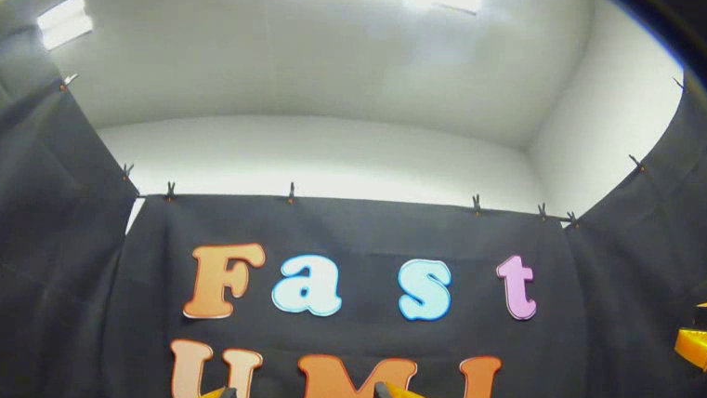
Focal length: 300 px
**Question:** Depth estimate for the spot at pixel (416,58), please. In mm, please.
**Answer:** 1688

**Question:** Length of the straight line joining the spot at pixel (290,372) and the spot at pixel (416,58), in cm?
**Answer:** 198.1

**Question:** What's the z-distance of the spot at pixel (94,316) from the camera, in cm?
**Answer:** 61.1

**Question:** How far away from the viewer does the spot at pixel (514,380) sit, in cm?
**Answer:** 67.1

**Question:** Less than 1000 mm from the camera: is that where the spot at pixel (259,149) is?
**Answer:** no

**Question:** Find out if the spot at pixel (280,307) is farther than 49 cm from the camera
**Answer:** yes

